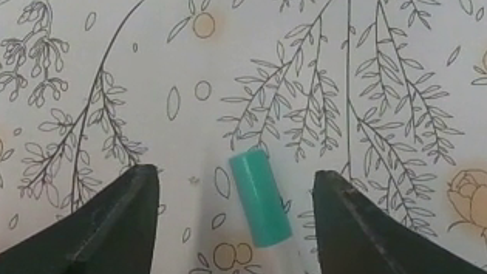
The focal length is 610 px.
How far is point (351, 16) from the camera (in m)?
0.201
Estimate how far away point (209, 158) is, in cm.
20.7
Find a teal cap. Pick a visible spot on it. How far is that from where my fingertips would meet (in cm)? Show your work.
Where the fingertips would meet: pixel (234, 181), depth ≈ 14.9 cm
Teal cap: pixel (268, 219), depth ≈ 19.5 cm
Forward = object depth − fingertip depth = 19.5 − 14.9 = 4.6 cm
Right of the fingertips ≈ 1.0 cm
Down from the fingertips ≈ 1.8 cm
Straight-line distance = √(forward² + right² + down²) = √(4.6² + 1.0² + 1.8²) = 5.0 cm
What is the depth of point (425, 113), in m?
0.196
